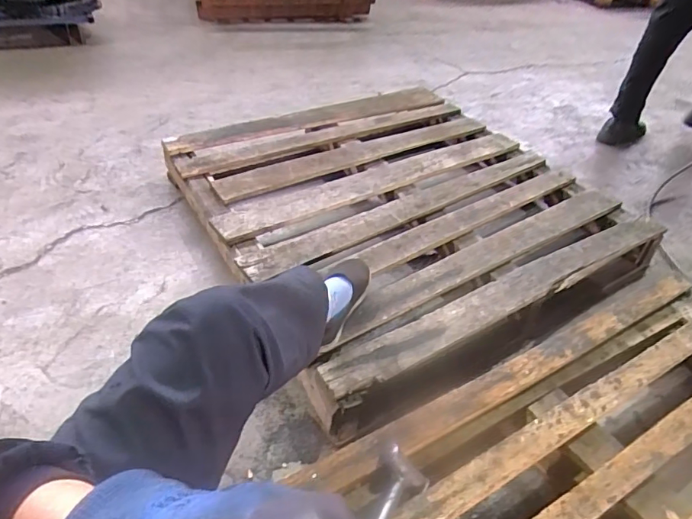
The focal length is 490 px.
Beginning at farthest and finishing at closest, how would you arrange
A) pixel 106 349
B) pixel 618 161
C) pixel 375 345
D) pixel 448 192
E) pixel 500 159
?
pixel 618 161, pixel 500 159, pixel 448 192, pixel 106 349, pixel 375 345

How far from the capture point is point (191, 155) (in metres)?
1.38

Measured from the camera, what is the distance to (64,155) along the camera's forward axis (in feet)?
5.09

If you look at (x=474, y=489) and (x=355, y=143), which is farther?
(x=355, y=143)

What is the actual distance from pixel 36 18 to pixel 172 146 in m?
1.40

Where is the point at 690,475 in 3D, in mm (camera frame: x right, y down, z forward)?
(594, 371, 843)

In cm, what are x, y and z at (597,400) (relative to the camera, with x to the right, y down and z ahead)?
(39.2, 22.0, 76.5)

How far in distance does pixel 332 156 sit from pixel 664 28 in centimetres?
104.3

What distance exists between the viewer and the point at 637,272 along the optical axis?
1204 mm

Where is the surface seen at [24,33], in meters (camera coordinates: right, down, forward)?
(-1.462, -1.030, 2.231)

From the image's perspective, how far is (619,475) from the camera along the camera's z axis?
68.5cm

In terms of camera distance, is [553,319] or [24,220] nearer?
[553,319]

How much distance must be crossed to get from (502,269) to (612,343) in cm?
26.1

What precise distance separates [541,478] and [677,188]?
3.721 ft

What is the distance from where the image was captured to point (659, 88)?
180.8 cm

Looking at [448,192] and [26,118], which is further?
[26,118]

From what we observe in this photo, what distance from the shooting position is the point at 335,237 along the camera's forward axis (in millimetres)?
1089

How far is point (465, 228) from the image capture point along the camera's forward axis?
3.722 feet

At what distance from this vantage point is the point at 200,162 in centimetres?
134.1

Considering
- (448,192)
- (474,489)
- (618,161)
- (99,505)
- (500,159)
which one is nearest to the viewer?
(99,505)

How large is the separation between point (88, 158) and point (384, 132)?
0.94 metres

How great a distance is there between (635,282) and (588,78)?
1.20 metres

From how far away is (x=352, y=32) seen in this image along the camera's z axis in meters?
2.57
